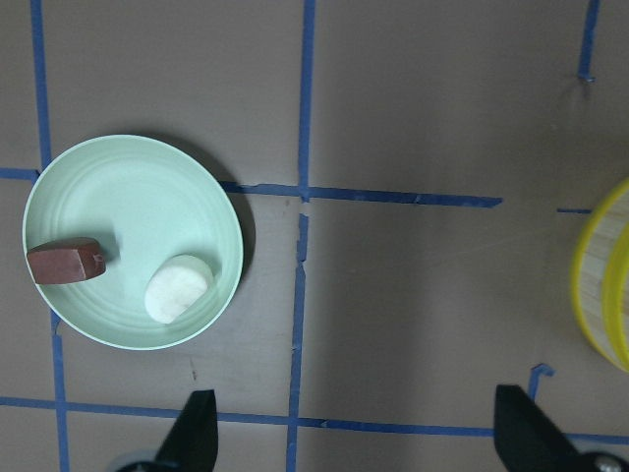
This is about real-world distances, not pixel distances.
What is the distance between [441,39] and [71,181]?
35.7cm

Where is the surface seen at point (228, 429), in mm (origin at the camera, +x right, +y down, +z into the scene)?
(-93, 201, 478)

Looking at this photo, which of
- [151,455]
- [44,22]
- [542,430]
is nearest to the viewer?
[542,430]

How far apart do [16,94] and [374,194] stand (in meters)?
0.34

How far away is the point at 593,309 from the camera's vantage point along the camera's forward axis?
40.1cm

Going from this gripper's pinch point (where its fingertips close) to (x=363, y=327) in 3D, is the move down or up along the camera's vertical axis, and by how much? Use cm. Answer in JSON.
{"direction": "down", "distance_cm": 3.2}

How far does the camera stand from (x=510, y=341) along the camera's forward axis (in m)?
0.45

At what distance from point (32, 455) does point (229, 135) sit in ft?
1.33

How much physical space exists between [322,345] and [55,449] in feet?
1.02

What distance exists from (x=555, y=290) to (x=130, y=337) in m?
0.41

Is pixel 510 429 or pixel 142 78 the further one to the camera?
pixel 142 78

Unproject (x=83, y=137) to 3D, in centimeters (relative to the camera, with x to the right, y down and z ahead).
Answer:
(-21.6, -9.3, 42.1)

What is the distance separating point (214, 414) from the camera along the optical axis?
0.480ft

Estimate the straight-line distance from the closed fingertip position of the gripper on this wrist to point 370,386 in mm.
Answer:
324

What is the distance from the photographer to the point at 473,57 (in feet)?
1.32

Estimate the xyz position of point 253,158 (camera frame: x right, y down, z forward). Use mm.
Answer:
(-59, -73, 423)

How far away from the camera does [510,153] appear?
16.49 inches

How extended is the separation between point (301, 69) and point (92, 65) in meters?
0.19

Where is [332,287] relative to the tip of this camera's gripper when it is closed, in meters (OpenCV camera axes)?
(0.003, -0.009, 0.286)

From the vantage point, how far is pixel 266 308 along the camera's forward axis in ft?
1.48

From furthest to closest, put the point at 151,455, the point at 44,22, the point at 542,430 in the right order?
the point at 151,455 > the point at 44,22 > the point at 542,430

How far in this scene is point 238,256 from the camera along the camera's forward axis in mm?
415

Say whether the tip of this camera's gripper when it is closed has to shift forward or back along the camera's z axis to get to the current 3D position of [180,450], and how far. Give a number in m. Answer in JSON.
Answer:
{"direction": "back", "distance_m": 0.048}

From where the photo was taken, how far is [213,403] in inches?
5.67

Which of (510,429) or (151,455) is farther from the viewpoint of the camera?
(151,455)

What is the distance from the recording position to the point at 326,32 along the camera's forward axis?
0.40 m

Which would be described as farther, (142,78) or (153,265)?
(153,265)
